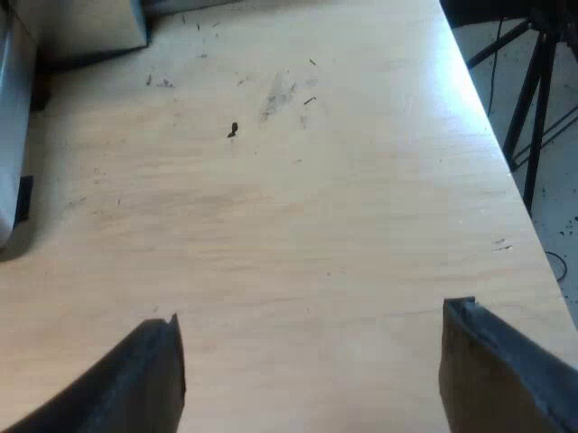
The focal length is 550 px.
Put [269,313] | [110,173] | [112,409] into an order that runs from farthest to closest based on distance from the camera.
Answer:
1. [110,173]
2. [269,313]
3. [112,409]

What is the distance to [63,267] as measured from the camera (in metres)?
0.331

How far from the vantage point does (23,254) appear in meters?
0.339

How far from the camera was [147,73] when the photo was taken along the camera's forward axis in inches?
16.25

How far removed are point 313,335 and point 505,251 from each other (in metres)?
0.115

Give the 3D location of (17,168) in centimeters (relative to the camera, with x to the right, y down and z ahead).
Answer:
(-17.5, -3.6, 34.8)

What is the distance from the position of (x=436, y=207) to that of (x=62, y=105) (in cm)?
27.5

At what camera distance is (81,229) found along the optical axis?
1.129 ft

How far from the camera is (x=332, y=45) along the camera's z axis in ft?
1.333

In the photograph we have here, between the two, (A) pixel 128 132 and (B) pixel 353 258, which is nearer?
(B) pixel 353 258

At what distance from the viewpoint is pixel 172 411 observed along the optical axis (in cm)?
11.0

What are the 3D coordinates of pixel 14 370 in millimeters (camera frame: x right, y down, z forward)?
(-152, 78, 300)

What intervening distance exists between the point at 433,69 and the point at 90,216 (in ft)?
0.813

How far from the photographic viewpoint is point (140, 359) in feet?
0.316

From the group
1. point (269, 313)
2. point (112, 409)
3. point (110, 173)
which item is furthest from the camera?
point (110, 173)

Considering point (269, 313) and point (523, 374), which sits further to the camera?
point (269, 313)

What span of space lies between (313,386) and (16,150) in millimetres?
237

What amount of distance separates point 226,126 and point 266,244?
0.327 ft

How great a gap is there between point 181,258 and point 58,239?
0.082 metres

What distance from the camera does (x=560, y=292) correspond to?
0.291 metres

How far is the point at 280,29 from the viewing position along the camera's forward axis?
422mm

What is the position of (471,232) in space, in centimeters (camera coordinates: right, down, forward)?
(9.9, 0.3, 31.4)

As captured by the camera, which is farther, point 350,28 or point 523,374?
point 350,28
